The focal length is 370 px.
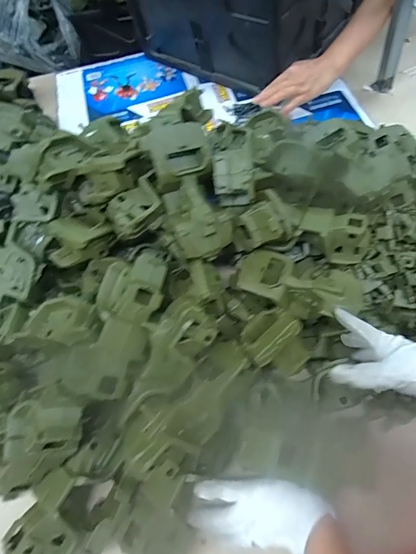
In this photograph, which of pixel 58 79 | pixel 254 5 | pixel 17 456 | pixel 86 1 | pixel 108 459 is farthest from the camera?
pixel 86 1

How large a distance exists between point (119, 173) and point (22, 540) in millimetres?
443

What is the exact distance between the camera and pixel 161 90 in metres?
0.927

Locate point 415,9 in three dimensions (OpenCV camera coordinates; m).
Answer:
(0.579, -0.746, 0.931)

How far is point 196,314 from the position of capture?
46.9cm

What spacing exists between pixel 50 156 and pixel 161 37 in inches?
23.38

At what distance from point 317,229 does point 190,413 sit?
29.9cm

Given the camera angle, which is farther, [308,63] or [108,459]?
[308,63]

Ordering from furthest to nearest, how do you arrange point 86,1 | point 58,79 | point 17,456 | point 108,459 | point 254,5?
point 86,1 > point 58,79 > point 254,5 > point 108,459 > point 17,456

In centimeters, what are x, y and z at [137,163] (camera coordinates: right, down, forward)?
(-9.6, -16.0, 52.8)

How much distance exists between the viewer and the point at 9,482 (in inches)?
19.48

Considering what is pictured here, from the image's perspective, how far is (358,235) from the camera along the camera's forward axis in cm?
50.1

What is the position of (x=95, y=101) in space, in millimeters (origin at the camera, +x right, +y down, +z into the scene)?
(-278, -443, 951)

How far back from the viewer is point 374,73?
2.699ft

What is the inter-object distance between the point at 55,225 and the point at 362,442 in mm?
510

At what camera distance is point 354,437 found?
0.490m

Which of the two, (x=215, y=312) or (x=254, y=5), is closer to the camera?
(x=215, y=312)

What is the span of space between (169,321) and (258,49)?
2.095ft

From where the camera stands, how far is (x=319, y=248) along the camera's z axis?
56.8 centimetres

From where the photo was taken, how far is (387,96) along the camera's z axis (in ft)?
2.647

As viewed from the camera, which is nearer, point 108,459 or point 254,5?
point 108,459

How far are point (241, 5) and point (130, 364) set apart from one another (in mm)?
706

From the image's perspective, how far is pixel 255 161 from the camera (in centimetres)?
58.1
